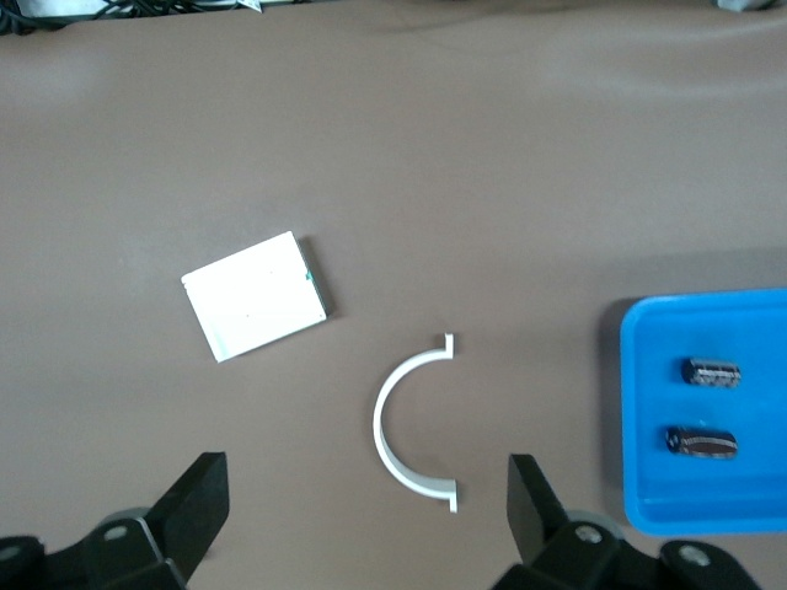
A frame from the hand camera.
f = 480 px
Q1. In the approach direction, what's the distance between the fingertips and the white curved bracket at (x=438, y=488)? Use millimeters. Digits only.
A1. 355

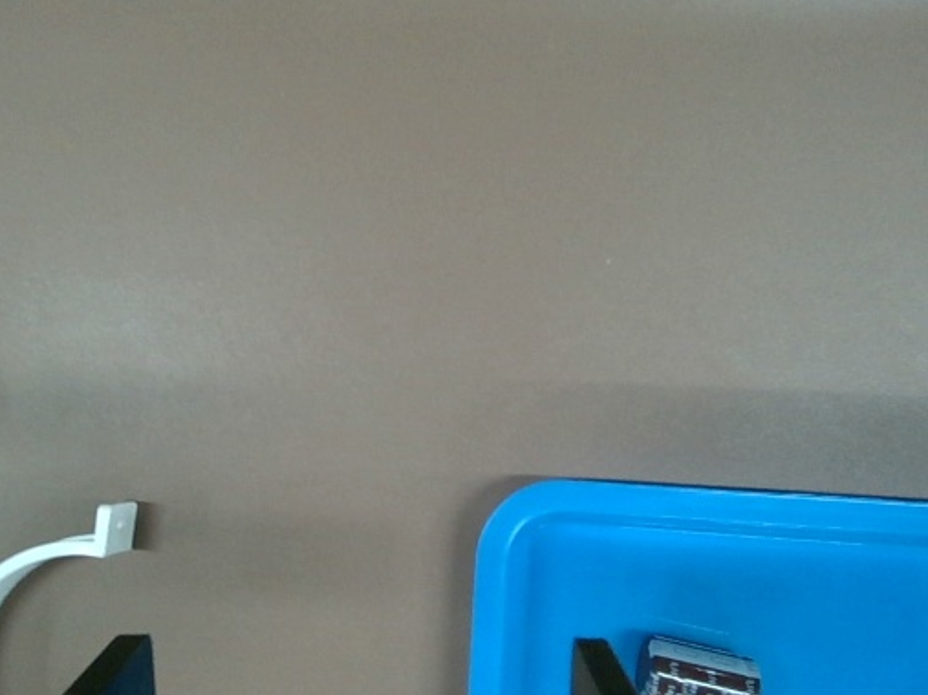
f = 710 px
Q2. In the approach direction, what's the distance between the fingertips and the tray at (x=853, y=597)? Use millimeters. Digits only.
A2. 154

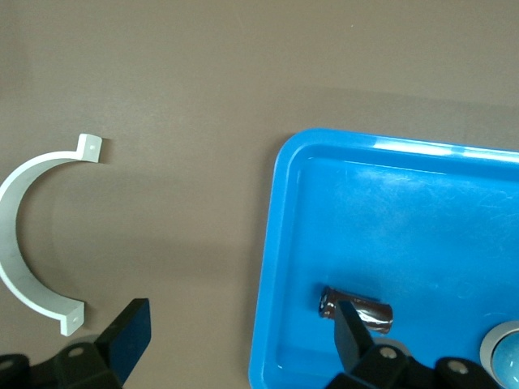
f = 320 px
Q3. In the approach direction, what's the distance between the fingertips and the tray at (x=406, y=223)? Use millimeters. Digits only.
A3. 136

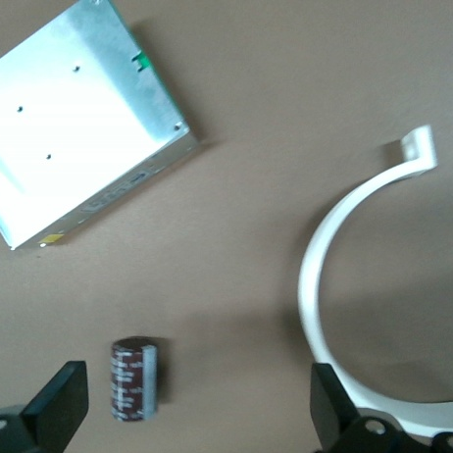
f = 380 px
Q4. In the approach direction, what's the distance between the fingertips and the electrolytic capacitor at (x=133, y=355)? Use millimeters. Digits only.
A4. 69

